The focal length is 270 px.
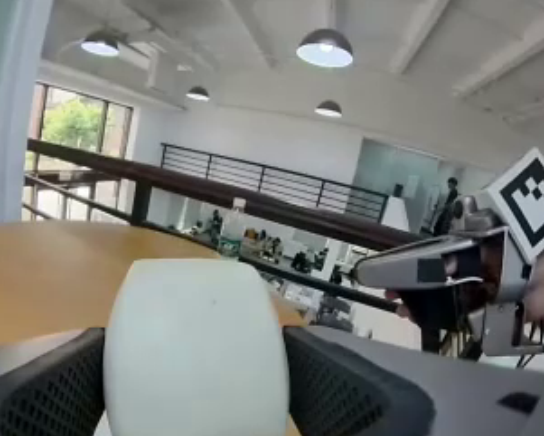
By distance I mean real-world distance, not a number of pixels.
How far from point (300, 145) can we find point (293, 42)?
2.344 meters

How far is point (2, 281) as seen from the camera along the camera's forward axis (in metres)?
0.395

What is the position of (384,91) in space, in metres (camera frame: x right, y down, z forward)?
(2.743, -2.867, 6.125)

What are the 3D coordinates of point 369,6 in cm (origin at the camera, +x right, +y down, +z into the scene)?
(173.6, -322.5, 369.0)

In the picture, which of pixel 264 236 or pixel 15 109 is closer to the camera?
pixel 15 109

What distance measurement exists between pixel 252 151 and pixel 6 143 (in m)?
5.984

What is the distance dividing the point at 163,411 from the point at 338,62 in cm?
293.2

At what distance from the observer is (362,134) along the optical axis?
6390 mm

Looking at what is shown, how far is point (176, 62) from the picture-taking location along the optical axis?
4.306 metres

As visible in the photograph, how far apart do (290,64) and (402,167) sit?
144.85 inches

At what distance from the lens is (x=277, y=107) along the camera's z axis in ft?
21.083

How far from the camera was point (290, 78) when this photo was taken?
246.61 inches

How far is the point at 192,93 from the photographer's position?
582.3 cm

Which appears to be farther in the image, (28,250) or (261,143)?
(261,143)

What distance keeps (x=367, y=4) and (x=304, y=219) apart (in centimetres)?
453.8

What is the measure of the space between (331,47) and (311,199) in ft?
15.146

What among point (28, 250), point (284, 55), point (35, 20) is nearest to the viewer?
point (28, 250)

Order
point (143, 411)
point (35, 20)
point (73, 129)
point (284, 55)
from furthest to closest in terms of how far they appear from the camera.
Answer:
point (284, 55) → point (73, 129) → point (35, 20) → point (143, 411)

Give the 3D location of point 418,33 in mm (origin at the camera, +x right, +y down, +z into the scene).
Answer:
(2606, -2922, 3960)

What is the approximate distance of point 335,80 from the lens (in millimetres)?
6182

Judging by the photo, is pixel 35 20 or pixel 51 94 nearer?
pixel 35 20

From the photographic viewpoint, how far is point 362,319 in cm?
500.5

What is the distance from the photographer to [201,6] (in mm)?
3799
